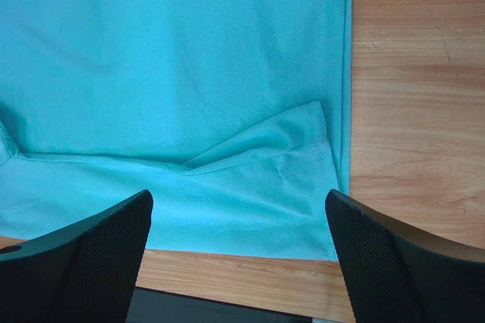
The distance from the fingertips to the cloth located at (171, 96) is 16.6 cm.
